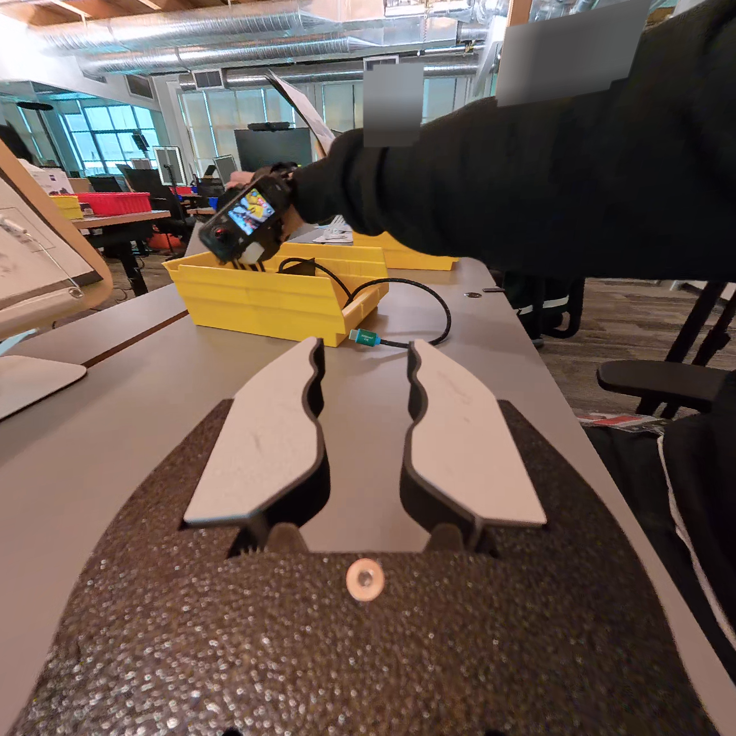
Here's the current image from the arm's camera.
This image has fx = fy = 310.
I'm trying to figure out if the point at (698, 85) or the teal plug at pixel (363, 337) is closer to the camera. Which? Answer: The point at (698, 85), I think.
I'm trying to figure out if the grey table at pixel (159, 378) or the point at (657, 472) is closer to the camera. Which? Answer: The point at (657, 472), I think.
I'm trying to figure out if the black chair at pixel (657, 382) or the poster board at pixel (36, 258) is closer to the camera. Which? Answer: The poster board, I think.
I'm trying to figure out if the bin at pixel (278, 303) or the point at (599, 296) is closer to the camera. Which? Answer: The bin at pixel (278, 303), I think.
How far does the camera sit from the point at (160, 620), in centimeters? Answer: Close to 4.5 cm.
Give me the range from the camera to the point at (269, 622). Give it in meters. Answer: Estimated at 0.044 m.
